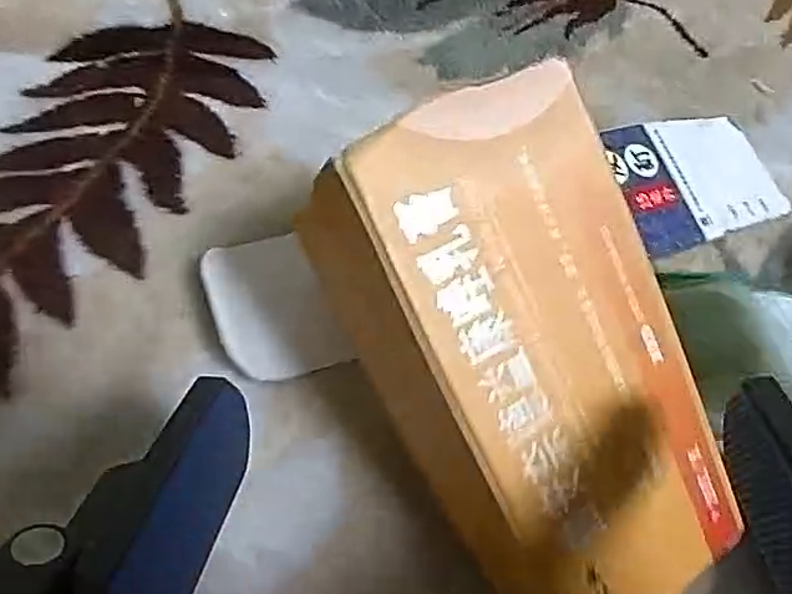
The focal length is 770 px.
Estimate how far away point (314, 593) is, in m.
0.128
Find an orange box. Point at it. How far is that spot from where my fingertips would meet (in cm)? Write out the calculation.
Where the fingertips would meet: pixel (487, 384), depth ≈ 13.1 cm
Orange box: pixel (473, 245), depth ≈ 12.4 cm
Forward = object depth − fingertip depth = 12.4 − 13.1 = -0.7 cm
Right of the fingertips ≈ -0.2 cm
Down from the fingertips ≈ -2.5 cm
Straight-line distance = √(forward² + right² + down²) = √((-0.7)² + (-0.2)² + (-2.5)²) = 2.6 cm
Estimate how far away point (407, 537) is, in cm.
14.1
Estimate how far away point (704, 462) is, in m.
0.137
